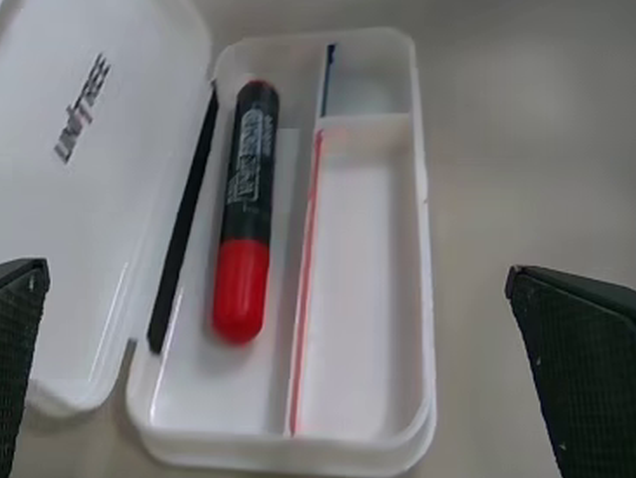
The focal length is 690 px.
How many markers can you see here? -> Just one
Depth of point (x=386, y=251) from the viewer? Tell me briefly. -> 23.2 centimeters or so.
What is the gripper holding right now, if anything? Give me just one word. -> Nothing
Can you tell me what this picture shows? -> An open white plastic case with a black and red marker lying in one of its compartments, seen between the dark fingers of a gripper.
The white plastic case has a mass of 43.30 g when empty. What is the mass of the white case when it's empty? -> The empty white case has a mass of 43.30 g.
